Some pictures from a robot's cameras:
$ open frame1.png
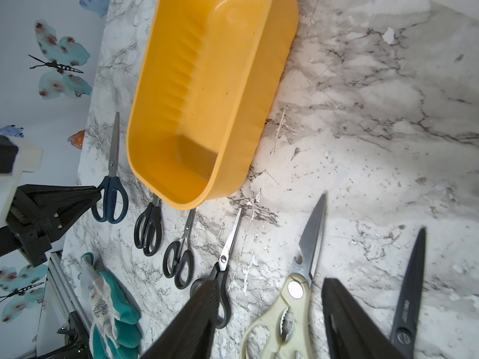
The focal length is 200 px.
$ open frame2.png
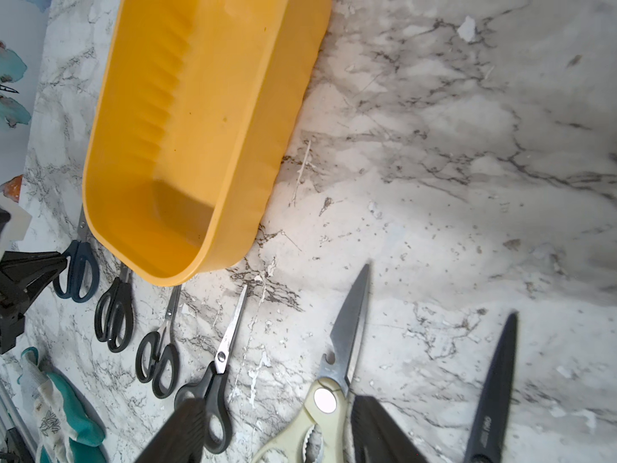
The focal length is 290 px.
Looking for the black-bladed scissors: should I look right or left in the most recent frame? right
